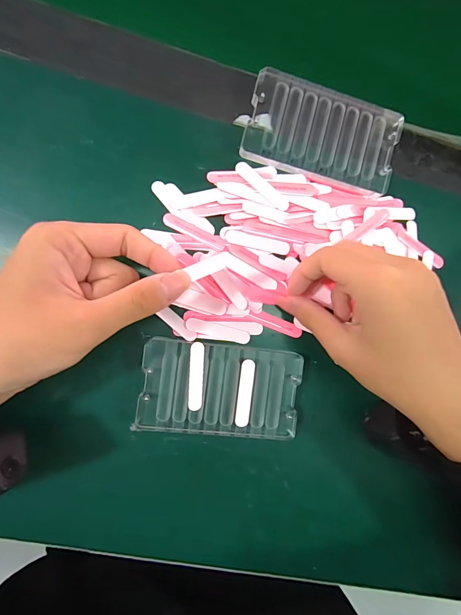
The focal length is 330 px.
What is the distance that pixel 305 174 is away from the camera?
0.268m

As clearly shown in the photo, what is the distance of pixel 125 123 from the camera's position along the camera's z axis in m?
0.246

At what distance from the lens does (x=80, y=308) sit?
6.65 inches

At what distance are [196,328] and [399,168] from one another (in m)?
0.218

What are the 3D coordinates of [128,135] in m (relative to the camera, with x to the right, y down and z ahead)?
(-0.078, -0.130, 0.246)

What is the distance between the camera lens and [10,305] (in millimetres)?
166

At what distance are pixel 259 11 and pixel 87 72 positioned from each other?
1.176ft

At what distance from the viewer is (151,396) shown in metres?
0.246

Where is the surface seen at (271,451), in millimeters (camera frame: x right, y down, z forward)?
(33, 116, 262)

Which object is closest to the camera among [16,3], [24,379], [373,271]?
[24,379]

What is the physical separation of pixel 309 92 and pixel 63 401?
0.983ft

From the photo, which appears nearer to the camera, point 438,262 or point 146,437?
point 146,437

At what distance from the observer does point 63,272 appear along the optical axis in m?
0.176

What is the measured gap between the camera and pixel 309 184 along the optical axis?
0.258m

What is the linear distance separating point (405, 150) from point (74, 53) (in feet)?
0.900

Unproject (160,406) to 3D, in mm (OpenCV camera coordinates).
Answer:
(-52, 74, 241)

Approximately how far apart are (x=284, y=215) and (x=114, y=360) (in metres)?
0.171

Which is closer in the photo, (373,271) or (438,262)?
(373,271)

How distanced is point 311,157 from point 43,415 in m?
0.278

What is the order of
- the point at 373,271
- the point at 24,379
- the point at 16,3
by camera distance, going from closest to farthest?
the point at 24,379 < the point at 373,271 < the point at 16,3

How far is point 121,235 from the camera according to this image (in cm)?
19.5

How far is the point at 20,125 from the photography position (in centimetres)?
24.2
